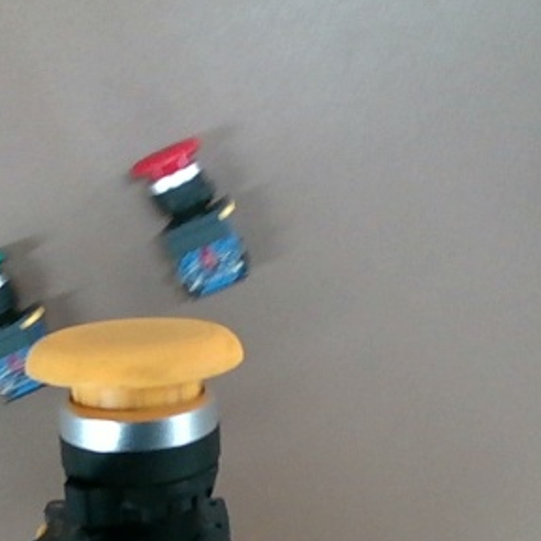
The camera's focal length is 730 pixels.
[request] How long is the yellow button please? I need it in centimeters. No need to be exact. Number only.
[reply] 4
